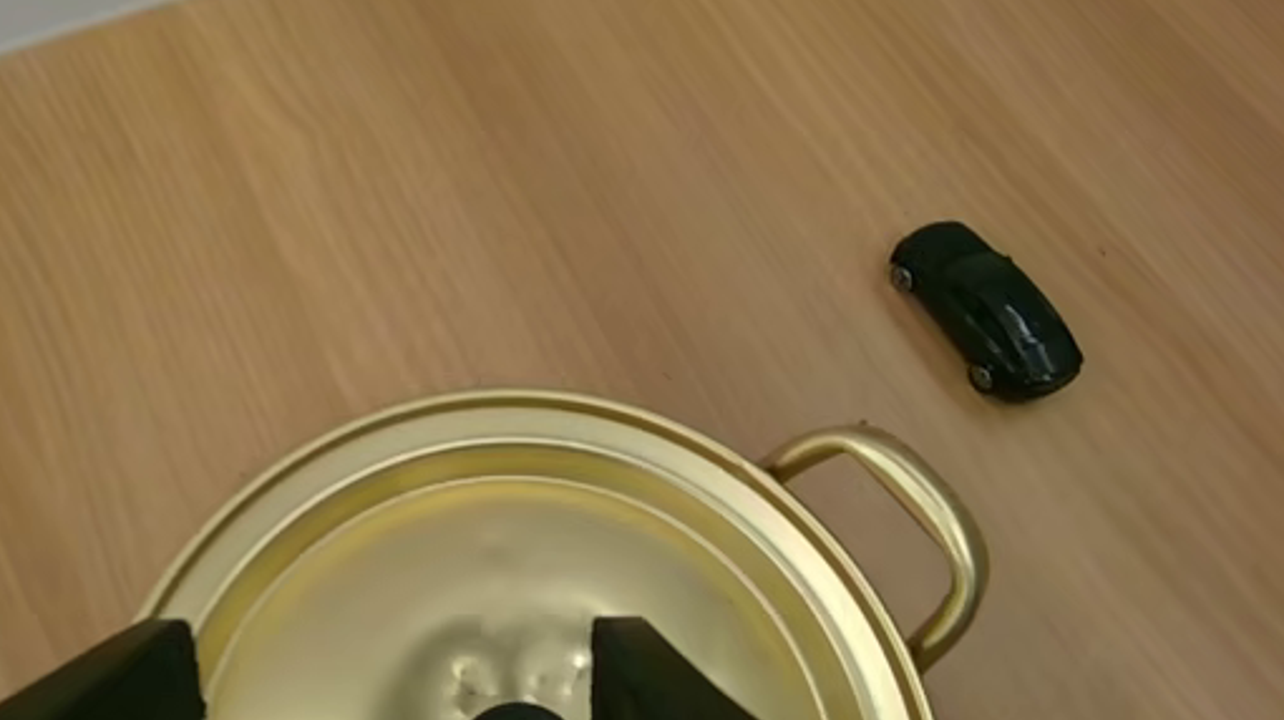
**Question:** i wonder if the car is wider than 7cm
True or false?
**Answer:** False

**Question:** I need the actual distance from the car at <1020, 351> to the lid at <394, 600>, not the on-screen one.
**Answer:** About 20.6cm

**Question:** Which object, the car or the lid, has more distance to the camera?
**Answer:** The car

